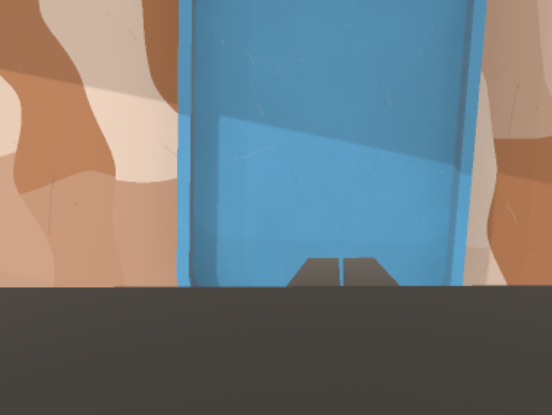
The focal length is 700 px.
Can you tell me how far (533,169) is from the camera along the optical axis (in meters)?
0.258

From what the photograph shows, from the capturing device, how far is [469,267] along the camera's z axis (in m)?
0.269

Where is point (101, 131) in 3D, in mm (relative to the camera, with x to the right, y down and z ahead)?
(-63, -28, 257)

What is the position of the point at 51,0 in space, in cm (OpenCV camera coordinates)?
(-7.8, -7.2, 24.6)

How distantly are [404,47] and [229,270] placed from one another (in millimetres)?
105

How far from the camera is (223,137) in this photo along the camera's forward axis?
0.834 feet

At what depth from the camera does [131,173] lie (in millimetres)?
261

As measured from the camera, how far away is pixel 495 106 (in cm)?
25.2

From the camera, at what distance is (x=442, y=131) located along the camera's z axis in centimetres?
25.2

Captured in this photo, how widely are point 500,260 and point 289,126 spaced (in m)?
0.098

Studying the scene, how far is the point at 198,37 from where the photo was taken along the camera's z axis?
245mm

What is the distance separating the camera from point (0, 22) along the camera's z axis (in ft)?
0.813
